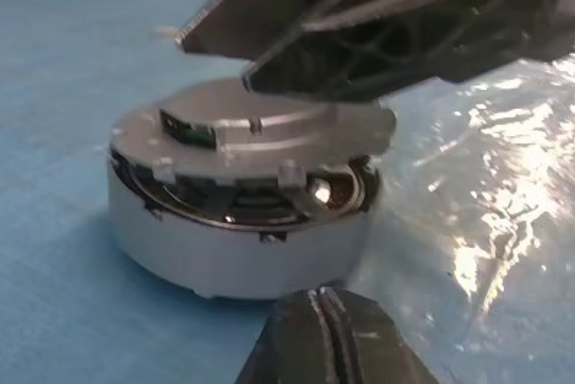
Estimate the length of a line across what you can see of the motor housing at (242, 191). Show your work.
True span ≈ 8.0 cm
Opposite edges: (107, 166), (370, 215)
Apparent span = √((370 - 107)² + (215 - 166)²) = 268 px
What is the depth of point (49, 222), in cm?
20.1
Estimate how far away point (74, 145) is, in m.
0.247
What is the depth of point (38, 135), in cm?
25.2
